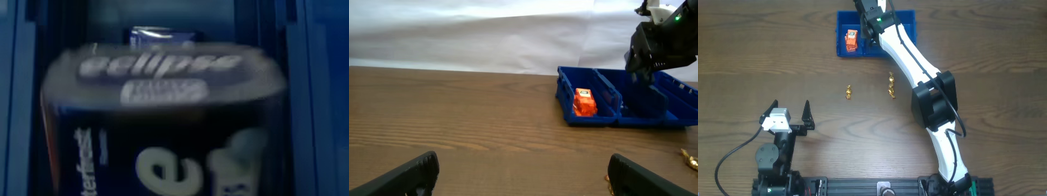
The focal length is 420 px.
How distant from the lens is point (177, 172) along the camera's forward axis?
0.219 feet

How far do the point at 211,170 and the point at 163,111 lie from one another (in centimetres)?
1.2

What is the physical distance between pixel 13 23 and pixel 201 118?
98 millimetres

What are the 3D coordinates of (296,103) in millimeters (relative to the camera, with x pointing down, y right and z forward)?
(1, 40, 139)

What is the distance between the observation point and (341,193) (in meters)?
0.214

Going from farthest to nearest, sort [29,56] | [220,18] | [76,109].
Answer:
[220,18], [29,56], [76,109]

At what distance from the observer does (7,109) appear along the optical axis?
135mm

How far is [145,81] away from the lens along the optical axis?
0.067 metres

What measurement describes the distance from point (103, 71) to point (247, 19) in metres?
0.142

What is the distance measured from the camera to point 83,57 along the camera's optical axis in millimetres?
73

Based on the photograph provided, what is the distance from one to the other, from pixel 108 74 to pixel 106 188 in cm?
1.8

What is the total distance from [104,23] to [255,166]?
16.2cm

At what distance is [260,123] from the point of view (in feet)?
0.218

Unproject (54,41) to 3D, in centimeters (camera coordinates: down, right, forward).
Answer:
(-2.2, -4.7, 16.0)

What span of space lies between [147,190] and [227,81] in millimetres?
21

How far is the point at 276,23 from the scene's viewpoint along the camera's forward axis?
0.489 ft

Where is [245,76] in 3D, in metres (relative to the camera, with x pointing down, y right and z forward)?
(-0.004, 0.012, 0.069)

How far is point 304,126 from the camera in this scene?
13.8cm

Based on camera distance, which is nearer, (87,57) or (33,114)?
(87,57)

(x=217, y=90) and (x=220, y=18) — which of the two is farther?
(x=220, y=18)

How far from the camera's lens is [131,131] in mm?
64

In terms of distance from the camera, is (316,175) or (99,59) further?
(316,175)

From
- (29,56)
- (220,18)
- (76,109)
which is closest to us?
(76,109)
